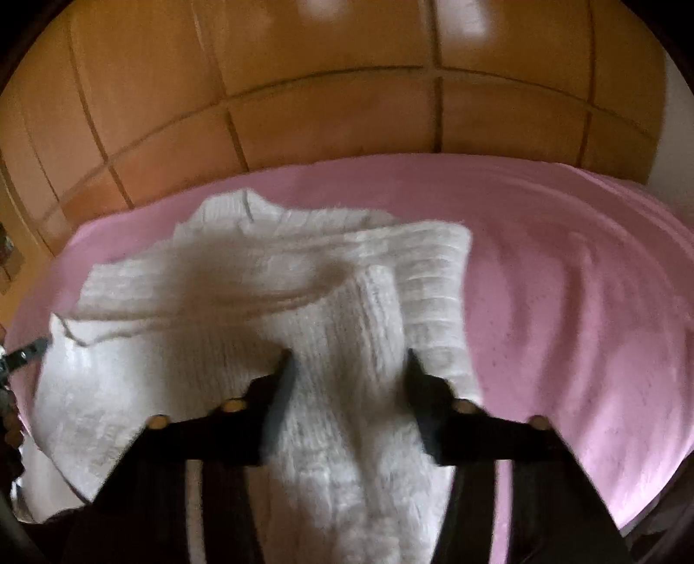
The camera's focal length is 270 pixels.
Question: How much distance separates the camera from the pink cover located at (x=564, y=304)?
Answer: The distance between the lens and the pink cover located at (x=564, y=304) is 17.2 cm.

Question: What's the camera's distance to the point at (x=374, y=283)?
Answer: The distance between the camera and the point at (x=374, y=283) comes out to 13.4 cm.

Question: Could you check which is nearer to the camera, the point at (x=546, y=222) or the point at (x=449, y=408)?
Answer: From the camera's viewpoint, the closer of the point at (x=546, y=222) and the point at (x=449, y=408) is the point at (x=449, y=408).

